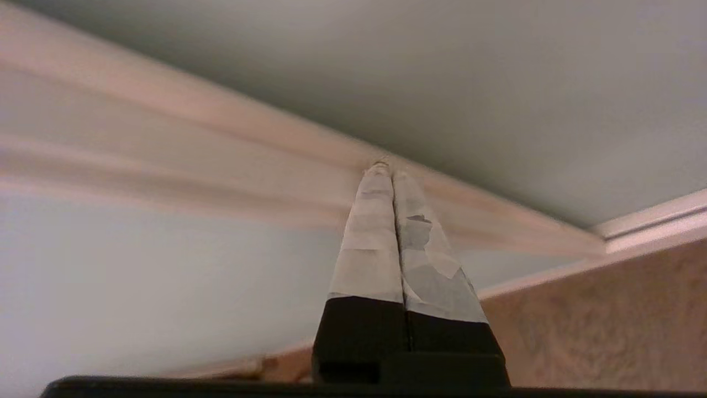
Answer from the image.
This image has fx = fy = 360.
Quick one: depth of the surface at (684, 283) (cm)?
The camera is 53.6cm from the surface at (684, 283).
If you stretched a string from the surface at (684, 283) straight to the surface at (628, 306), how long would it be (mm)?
That's roughly 82mm.
